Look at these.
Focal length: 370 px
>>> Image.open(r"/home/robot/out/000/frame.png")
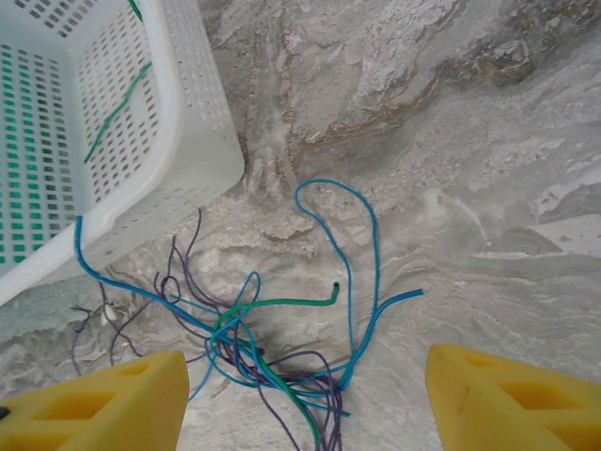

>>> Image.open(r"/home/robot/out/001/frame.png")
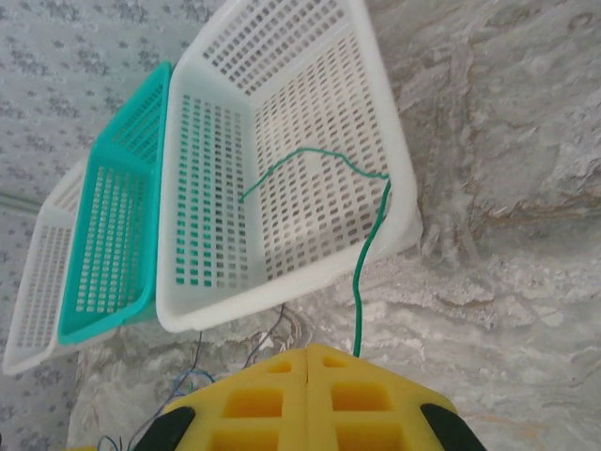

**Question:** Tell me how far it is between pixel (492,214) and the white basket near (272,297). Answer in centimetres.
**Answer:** About 16.7 centimetres.

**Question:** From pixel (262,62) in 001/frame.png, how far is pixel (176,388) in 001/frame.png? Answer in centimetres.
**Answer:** About 42.7 centimetres.

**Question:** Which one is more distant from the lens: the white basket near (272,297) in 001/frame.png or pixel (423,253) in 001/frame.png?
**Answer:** Pixel (423,253) in 001/frame.png.

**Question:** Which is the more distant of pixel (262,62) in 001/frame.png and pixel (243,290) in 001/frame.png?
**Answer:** Pixel (262,62) in 001/frame.png.

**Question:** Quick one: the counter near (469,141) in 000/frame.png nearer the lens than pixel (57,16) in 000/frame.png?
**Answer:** Yes.

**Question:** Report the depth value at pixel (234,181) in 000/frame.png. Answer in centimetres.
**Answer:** About 26.1 centimetres.

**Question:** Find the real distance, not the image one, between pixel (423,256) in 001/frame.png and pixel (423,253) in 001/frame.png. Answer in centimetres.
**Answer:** About 0.3 centimetres.

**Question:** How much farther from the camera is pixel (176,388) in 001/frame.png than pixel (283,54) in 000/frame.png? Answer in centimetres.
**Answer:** 19.1 centimetres.

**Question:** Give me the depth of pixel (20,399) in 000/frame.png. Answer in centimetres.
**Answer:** About 6.8 centimetres.

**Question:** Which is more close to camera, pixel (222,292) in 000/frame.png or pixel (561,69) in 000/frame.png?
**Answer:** Pixel (561,69) in 000/frame.png.

